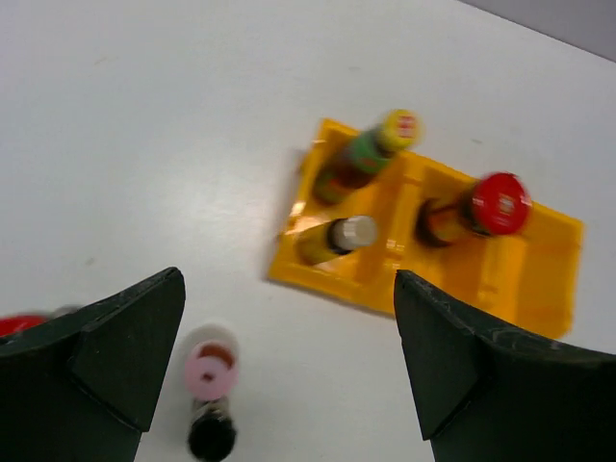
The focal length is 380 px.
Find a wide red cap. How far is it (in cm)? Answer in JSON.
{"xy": [501, 199], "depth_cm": 37.7}
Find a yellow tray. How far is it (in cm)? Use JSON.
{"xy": [518, 278], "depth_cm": 52.4}
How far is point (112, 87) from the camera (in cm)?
44.1
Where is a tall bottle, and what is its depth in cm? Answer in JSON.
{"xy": [358, 163], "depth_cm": 34.7}
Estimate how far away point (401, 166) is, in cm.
43.1
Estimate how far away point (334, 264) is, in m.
0.47
